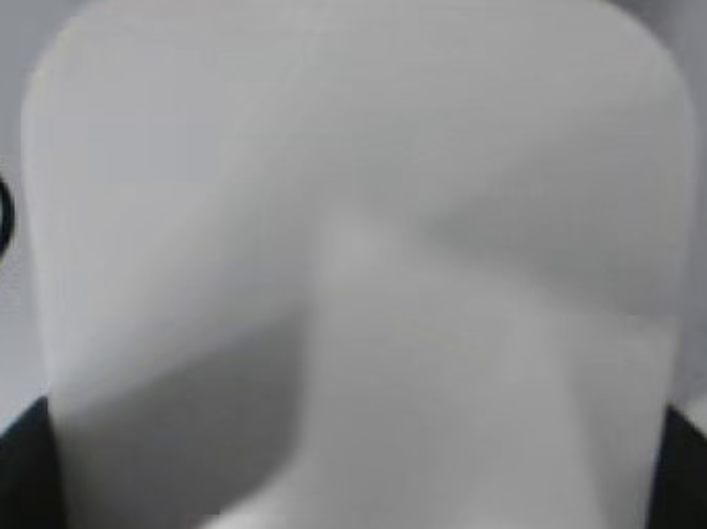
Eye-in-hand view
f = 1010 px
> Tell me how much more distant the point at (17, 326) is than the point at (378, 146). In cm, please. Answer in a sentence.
The point at (17, 326) sits 5.4 cm further back.
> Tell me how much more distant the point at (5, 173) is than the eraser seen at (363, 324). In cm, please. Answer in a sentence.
The point at (5, 173) sits 3.8 cm further back.
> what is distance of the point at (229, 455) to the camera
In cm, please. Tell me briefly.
10.3 cm from the camera.
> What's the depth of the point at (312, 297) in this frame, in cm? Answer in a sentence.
I'd say 9.7 cm.
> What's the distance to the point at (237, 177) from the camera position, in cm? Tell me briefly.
Roughly 9.3 cm from the viewpoint.
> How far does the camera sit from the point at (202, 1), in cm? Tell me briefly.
Close to 8.9 cm.
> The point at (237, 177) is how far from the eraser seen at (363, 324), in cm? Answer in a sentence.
My estimate is 1.8 cm.
